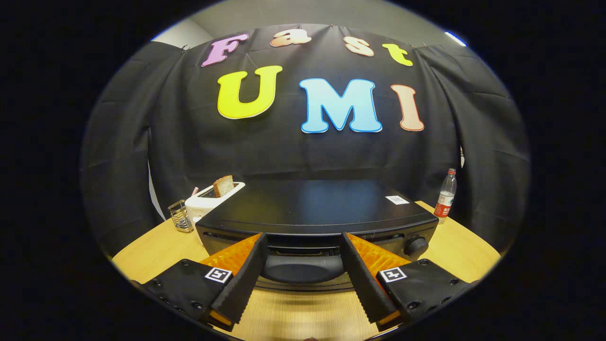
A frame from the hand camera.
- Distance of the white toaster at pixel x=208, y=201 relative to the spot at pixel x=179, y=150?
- 0.565 m.
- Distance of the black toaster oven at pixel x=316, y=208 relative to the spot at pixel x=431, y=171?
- 0.788 m.
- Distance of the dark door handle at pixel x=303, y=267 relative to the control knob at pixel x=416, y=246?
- 0.137 m.
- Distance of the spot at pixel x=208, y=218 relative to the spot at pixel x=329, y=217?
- 0.151 m.
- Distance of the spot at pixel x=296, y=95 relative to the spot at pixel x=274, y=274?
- 0.673 m.
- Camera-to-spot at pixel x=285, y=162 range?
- 0.614 m.
